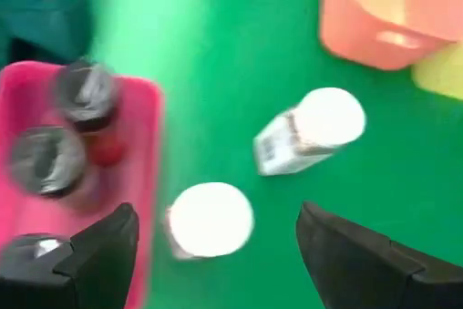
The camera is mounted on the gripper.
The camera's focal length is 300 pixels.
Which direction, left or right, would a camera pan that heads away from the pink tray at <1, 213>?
Right.
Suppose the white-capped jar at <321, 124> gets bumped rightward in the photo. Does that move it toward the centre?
No.
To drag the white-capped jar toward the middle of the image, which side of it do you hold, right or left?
Left.
